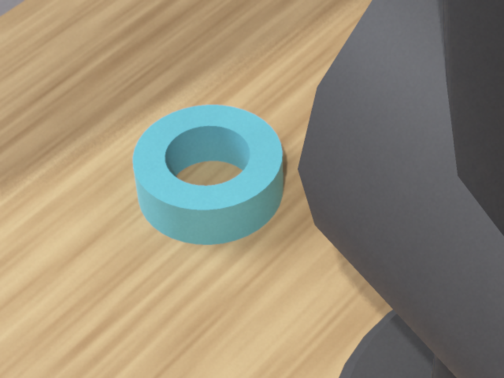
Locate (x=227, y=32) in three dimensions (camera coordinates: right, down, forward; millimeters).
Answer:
(-11, -69, 518)

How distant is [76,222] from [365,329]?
0.12 metres

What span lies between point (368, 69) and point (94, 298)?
193mm

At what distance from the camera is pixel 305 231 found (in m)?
0.43

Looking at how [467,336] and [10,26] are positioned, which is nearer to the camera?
[467,336]

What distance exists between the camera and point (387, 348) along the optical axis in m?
0.35

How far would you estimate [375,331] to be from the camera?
360mm

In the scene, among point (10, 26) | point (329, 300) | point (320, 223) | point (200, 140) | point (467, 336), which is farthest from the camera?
point (10, 26)

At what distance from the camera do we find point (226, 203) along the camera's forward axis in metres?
0.42

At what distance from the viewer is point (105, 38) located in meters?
0.52

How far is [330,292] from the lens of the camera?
41.4 cm

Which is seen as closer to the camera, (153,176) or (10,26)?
(153,176)

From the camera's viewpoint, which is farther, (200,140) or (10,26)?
(10,26)

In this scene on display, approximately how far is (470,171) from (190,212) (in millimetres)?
204

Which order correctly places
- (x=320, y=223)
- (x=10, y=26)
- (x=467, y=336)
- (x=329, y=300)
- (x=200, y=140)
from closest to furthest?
(x=467, y=336) → (x=320, y=223) → (x=329, y=300) → (x=200, y=140) → (x=10, y=26)

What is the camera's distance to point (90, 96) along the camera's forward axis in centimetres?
49.2

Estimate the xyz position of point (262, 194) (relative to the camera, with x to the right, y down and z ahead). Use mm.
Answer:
(4, 2, 425)

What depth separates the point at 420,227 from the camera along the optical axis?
244 millimetres

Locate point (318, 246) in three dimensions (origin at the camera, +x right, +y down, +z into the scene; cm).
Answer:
(2.4, 2.1, 42.9)

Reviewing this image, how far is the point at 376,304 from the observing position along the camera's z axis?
41.0cm

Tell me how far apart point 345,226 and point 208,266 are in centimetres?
16.0

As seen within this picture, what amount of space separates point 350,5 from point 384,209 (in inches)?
11.40

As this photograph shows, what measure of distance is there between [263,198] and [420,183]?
0.621ft
